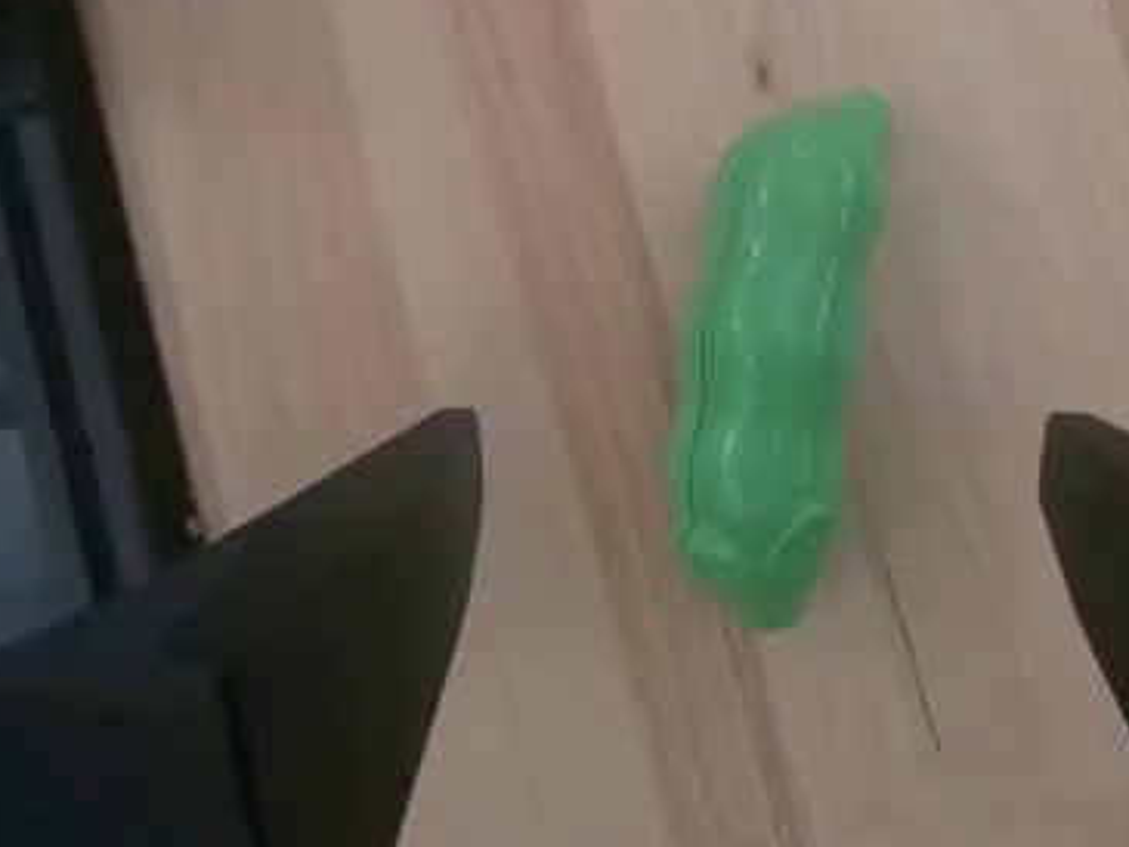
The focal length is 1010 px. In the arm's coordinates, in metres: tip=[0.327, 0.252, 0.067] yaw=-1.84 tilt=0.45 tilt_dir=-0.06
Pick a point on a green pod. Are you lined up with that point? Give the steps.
Green pod: at (771, 323)
Where the gripper would land: (789, 426)
Gap right in the image ≈ -0.003 m
Gap up in the image ≈ 0.016 m
Image right, in the arm's axes = (cos(yaw), sin(yaw)) = (cos(-1.84), sin(-1.84)) = (-0.266, -0.964)
Image up, in the arm's axes = (-sin(yaw), cos(yaw)) = (0.964, -0.266)
Move = gap right × image right + gap up × image up = -0.003 × (-0.266, -0.964) + 0.016 × (0.964, -0.266) = (0.016, -0.001) m
New position = tip + move = (0.327, 0.252) + (0.016, -0.001) = (0.343, 0.251) m
Distance to move = √(0.016² + (-0.001)²) = 0.016 m
Lined up (within 0.02 m)? 0.016 < 0.02, so yes
